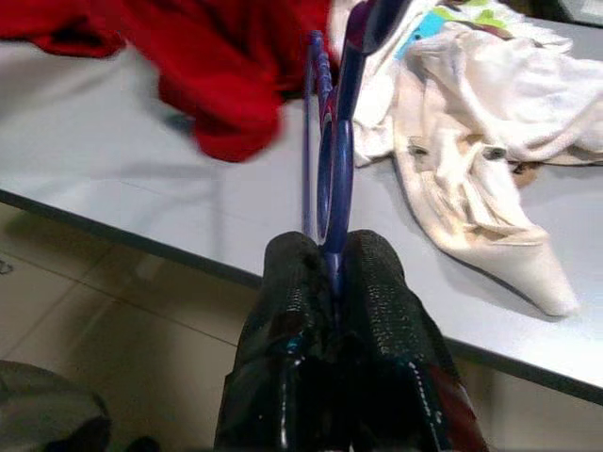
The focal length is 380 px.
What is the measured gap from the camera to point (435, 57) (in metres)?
0.341

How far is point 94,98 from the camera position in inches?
15.11

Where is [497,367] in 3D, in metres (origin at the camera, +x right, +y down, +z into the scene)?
(0.113, 0.082, 0.219)

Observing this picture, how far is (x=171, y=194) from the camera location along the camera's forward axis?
0.944 ft

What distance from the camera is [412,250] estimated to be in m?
0.264

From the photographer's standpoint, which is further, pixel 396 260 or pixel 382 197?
pixel 382 197

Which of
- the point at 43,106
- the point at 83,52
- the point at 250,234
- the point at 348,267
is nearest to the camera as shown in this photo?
the point at 348,267

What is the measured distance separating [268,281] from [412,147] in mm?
273

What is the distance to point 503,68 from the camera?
1.112 ft

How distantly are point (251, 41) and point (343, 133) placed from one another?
28.7 cm

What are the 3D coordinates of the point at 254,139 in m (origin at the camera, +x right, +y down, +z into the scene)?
(-0.035, -0.067, 0.310)

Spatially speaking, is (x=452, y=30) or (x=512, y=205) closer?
(x=512, y=205)

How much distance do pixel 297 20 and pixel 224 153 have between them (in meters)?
0.128

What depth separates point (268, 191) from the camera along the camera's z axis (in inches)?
11.65

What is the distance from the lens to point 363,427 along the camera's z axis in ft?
0.199

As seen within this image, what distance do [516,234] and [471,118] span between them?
4.80 inches

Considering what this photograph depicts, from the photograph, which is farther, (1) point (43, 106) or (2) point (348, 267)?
(1) point (43, 106)

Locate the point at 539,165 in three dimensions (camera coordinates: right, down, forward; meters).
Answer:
(0.221, -0.053, 0.352)

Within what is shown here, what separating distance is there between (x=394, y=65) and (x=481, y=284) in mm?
235

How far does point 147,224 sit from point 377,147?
191 mm

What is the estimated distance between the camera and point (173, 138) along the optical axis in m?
0.339

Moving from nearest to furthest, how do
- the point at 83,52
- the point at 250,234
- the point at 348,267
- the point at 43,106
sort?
the point at 348,267 < the point at 250,234 < the point at 43,106 < the point at 83,52

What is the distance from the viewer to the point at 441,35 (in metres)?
0.344
